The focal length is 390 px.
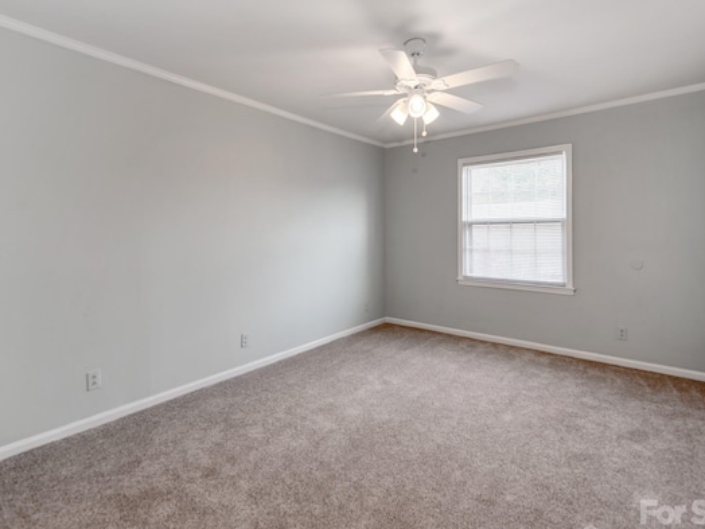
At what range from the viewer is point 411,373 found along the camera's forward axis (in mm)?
3612

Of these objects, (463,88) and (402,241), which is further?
(402,241)

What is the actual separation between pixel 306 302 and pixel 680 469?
10.4 ft

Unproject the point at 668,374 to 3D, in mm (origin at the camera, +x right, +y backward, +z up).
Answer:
(2791, -3523, -972)

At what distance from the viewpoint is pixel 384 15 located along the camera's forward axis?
85.2 inches

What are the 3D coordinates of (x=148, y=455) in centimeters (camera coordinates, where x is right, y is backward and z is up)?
(-119, -231, -112)

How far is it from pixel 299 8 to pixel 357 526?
8.51ft

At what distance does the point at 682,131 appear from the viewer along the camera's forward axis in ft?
11.1

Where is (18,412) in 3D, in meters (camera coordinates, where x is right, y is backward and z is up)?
(-1.97, -2.31, -0.87)

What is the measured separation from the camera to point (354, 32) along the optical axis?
7.74 ft

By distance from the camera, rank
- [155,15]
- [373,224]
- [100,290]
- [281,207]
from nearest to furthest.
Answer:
[155,15] < [100,290] < [281,207] < [373,224]

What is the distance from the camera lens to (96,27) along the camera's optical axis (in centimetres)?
230

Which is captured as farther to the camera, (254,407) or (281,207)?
(281,207)

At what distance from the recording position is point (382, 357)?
406 centimetres

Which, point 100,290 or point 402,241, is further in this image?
point 402,241

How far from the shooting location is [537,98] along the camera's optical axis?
11.7 feet

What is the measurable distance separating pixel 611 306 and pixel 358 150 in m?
3.25

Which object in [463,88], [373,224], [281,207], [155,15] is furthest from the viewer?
[373,224]

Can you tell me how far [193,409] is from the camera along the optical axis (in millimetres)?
2892

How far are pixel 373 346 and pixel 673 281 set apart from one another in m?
2.86

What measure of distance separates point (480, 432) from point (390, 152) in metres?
3.79

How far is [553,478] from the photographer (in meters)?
2.09

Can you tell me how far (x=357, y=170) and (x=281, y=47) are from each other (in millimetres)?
2429
